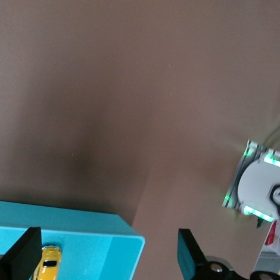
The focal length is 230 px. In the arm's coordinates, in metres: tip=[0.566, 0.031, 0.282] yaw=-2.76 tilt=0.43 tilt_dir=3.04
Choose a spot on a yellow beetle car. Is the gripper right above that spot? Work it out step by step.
Yellow beetle car: at (47, 266)
Where the gripper would land: (60, 140)
Gap right in the picture ≈ -0.052 m
Gap up in the picture ≈ -0.234 m
Picture right, in the arm's axes = (cos(yaw), sin(yaw)) = (cos(-2.76), sin(-2.76)) = (-0.928, -0.372)
Picture up, in the arm's axes = (-sin(yaw), cos(yaw)) = (0.372, -0.928)
Move = gap right × picture right + gap up × picture up = -0.052 × (-0.928, -0.372) + (-0.234) × (0.372, -0.928) = (-0.039, 0.236) m
Target = tip + move = (0.566, 0.031) + (-0.039, 0.236) = (0.527, 0.267) m
Length of the move = √((-0.039)² + 0.236²) = 0.239 m
Lined up (within 0.02 m)? 0.239 ≥ 0.02, so no
